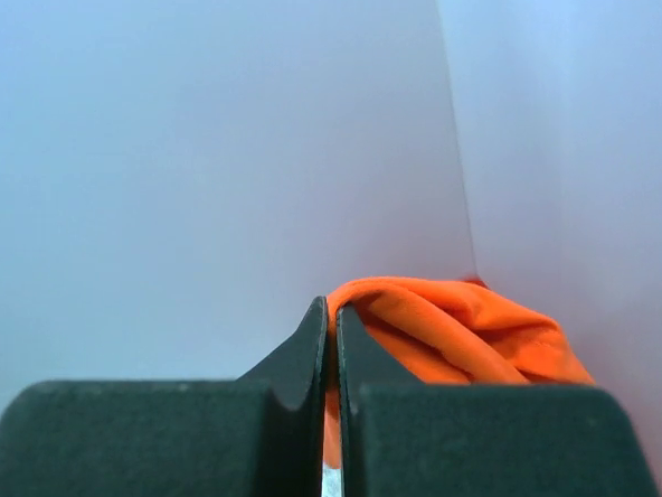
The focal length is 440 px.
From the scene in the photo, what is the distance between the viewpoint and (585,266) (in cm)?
41.8

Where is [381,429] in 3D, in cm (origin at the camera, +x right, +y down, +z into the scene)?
(0.4, 1.3, 3.2)

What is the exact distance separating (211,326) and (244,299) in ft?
0.235

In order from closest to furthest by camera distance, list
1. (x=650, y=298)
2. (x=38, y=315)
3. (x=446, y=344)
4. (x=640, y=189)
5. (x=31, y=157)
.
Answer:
(x=446, y=344) < (x=640, y=189) < (x=650, y=298) < (x=31, y=157) < (x=38, y=315)

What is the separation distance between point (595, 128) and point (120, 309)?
2.105 feet

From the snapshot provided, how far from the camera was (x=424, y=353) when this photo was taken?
14.1cm

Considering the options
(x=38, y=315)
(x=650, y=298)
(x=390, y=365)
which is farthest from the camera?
(x=38, y=315)

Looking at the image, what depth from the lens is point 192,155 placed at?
1.855ft

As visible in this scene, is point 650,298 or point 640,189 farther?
point 650,298

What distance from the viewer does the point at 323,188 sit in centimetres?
61.3

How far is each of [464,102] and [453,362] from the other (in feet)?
1.628

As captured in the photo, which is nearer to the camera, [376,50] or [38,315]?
[376,50]

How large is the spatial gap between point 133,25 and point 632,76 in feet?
1.588

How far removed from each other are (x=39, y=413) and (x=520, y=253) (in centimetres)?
58.1

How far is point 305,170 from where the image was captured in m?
0.596

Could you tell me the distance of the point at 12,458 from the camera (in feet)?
0.101

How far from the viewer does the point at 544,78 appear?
1.249 ft

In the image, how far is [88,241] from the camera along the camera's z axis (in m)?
0.601

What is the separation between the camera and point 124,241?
60.8cm

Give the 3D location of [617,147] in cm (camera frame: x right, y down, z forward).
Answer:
(21.3, -7.5, 32.1)

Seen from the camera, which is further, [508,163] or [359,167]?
[359,167]

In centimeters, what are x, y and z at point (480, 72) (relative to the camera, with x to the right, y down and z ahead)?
(16.8, -19.9, 49.1)

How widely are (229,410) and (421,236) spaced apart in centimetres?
66.2
